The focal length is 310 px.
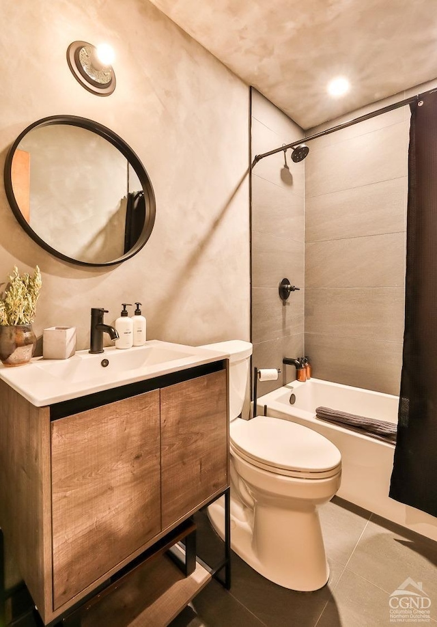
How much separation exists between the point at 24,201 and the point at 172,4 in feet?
4.11

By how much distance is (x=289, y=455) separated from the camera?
1.31 meters

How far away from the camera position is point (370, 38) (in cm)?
171

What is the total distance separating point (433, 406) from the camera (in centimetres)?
152

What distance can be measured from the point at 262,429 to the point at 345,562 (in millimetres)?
668

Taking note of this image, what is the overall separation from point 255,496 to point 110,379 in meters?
0.98

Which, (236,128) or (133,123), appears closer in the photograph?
(133,123)

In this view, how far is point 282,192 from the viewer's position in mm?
2385

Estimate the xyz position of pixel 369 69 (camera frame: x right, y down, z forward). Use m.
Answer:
(0.95, -1.53, 1.93)

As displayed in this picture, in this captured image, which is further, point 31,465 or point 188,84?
point 188,84

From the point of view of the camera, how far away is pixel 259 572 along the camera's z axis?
4.40 ft

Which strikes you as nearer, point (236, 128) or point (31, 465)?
point (31, 465)

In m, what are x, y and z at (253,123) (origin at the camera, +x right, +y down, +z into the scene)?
(0.24, -1.30, 2.11)

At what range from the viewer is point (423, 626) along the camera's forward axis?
3.68ft

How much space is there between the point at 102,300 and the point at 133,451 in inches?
27.5

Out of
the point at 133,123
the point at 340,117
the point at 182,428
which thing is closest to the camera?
the point at 182,428

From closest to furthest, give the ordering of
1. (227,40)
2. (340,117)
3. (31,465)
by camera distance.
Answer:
(31,465)
(227,40)
(340,117)

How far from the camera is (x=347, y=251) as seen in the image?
241cm

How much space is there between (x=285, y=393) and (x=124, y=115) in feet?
6.43

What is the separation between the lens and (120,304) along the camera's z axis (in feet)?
4.58

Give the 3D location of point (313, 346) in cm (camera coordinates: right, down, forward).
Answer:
(81, 28, 263)

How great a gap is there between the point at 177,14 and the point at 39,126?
3.34 feet

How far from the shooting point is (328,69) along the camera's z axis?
193 centimetres
